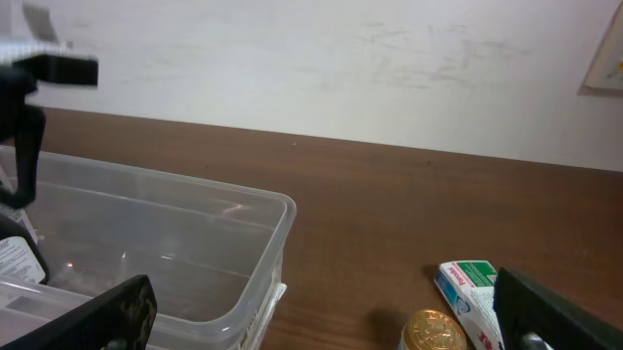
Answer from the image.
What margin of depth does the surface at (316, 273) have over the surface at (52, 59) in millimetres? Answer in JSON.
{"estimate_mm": 98}

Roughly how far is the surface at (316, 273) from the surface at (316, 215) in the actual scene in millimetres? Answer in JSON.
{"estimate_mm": 97}

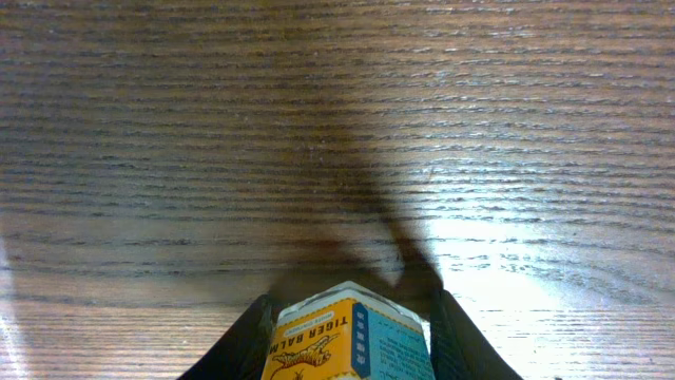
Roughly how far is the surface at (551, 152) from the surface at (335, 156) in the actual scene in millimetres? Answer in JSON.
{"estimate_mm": 53}

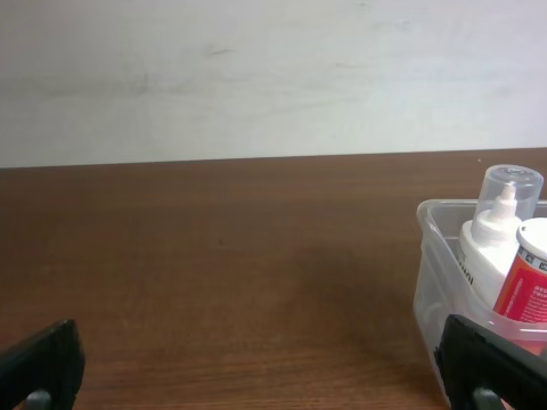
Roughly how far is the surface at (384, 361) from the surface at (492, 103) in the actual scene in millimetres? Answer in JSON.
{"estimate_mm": 508}

